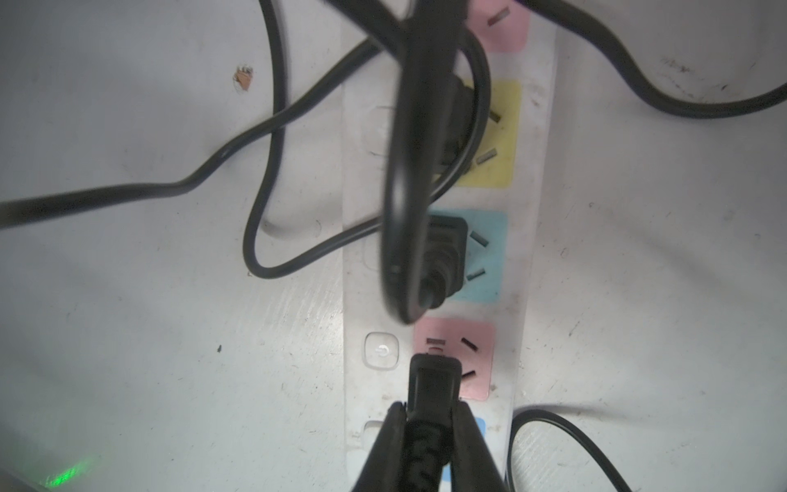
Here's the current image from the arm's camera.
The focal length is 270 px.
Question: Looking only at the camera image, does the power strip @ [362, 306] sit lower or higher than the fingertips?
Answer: higher

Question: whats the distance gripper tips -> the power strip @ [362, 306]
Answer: around 4.8 cm

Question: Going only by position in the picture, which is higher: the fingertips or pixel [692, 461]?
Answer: the fingertips

